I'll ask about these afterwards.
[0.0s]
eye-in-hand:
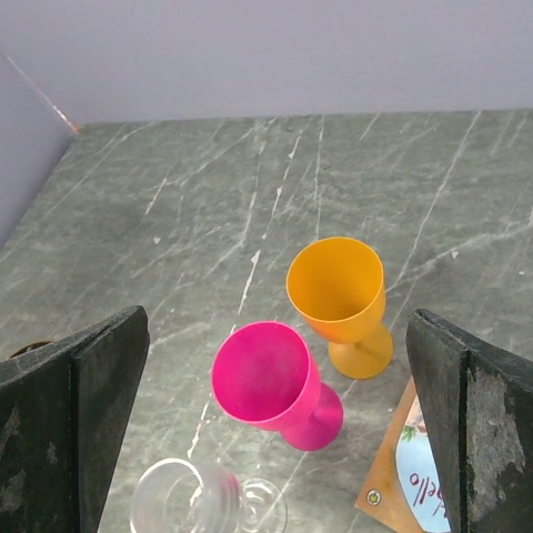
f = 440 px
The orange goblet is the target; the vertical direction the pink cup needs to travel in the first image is up.
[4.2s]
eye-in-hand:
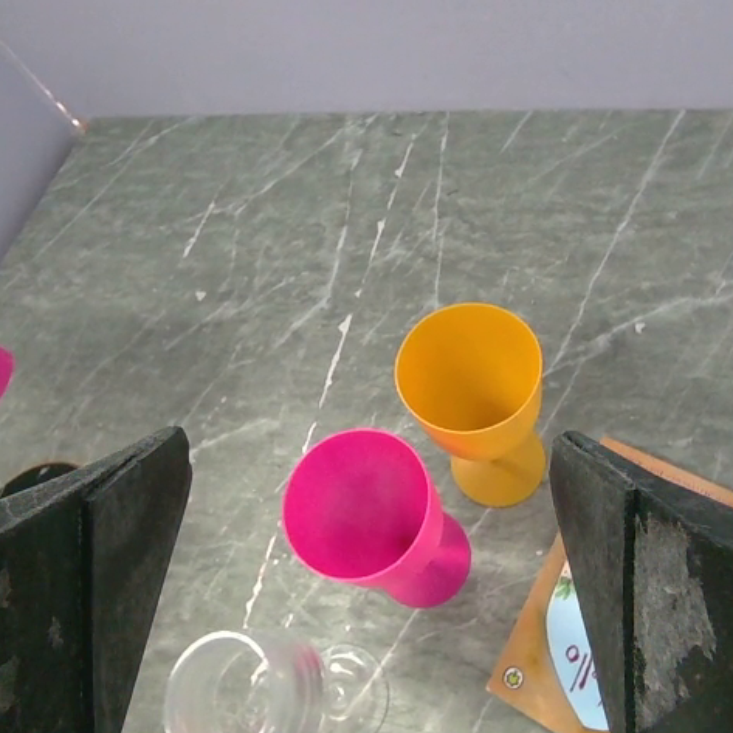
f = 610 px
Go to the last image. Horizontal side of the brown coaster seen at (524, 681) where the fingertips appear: left
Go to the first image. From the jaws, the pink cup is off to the left as seen in the photo.
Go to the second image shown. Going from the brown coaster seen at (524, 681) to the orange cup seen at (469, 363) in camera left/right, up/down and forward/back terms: 3.8 cm to the left, 21.1 cm up and 0.0 cm back.
